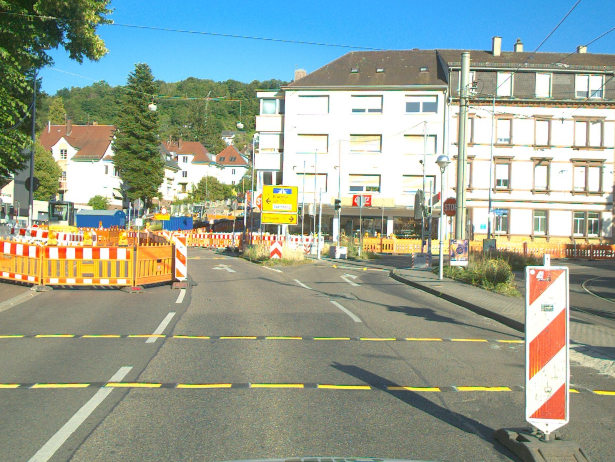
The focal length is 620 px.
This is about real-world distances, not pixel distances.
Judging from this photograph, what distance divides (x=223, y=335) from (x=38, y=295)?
688cm

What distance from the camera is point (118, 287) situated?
621 inches

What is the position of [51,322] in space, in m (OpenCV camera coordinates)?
(-4.11, 1.40, 9.94)

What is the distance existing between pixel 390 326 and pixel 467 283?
8.23 m

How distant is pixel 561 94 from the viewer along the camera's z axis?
47.9 m

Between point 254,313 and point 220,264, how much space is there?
593 inches

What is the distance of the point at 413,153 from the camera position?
159 feet

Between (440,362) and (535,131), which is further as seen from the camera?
(535,131)

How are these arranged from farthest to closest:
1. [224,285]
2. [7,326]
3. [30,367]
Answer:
1. [224,285]
2. [7,326]
3. [30,367]

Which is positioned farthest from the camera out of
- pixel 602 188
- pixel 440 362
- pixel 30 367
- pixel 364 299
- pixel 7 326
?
pixel 602 188

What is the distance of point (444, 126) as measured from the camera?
47.8 metres

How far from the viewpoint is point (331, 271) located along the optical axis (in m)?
23.5

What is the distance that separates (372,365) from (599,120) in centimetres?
4149

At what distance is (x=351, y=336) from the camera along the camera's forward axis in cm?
917

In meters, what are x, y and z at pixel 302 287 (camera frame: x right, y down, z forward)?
(-0.13, 1.45, 16.85)

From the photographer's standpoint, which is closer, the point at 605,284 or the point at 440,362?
the point at 440,362

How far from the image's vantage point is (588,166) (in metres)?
47.9

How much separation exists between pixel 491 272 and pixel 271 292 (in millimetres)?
6412

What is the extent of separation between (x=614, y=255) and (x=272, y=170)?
25860mm

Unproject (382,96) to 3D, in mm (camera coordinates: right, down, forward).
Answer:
(5875, -10049, 48883)

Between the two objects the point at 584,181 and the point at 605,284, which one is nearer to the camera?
the point at 605,284

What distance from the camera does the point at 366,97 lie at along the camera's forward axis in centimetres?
4909

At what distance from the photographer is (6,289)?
14.5 m
